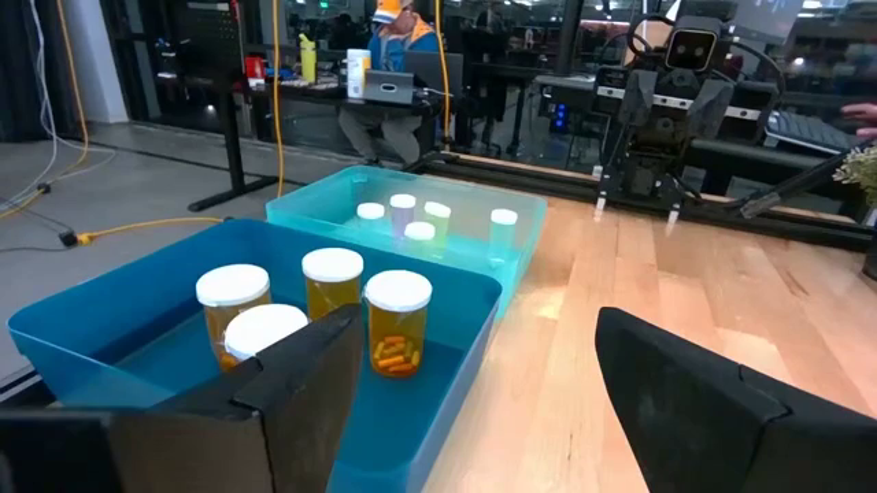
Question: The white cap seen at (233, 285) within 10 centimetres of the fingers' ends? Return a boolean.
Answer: false

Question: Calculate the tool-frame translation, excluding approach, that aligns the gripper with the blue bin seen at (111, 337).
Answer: 0.247 metres left, 0.110 metres down

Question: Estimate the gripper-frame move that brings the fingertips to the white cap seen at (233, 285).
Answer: 0.151 metres left, 0.067 metres down, 0.174 metres forward

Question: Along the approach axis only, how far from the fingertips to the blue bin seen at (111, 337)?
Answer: 0.176 metres

